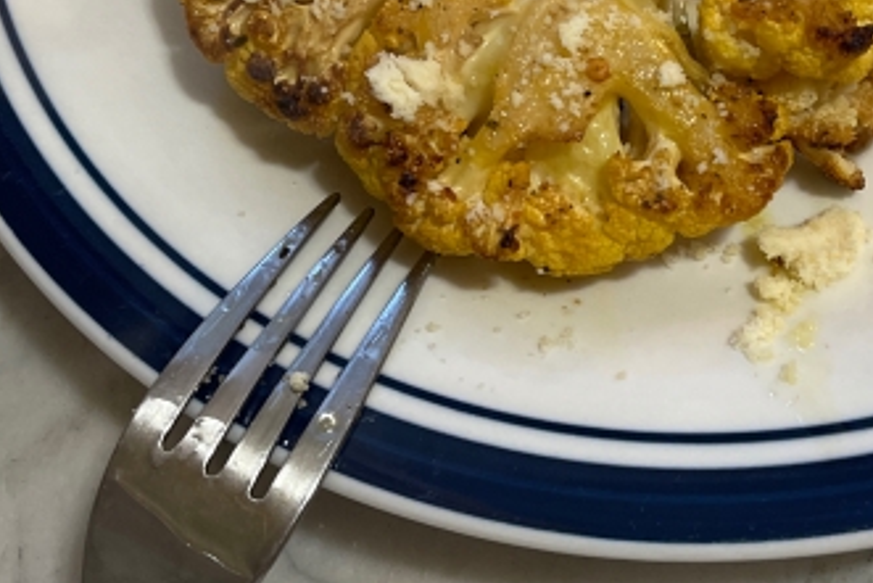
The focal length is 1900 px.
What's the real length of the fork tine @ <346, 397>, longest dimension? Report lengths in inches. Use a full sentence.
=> Measured end to end, the fork tine @ <346, 397> is approximately 1.7 inches.
